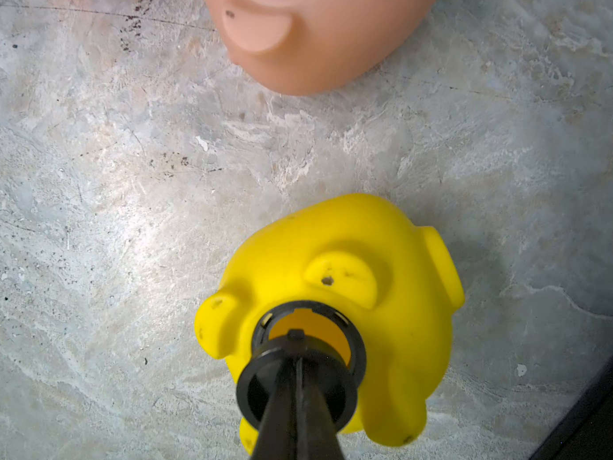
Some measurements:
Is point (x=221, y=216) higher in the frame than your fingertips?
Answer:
yes
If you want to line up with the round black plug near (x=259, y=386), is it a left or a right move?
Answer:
left
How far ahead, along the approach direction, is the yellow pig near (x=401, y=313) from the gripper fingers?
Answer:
27 mm
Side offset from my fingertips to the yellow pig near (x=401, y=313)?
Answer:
right by 43 mm
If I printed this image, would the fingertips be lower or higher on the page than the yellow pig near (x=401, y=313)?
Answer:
lower
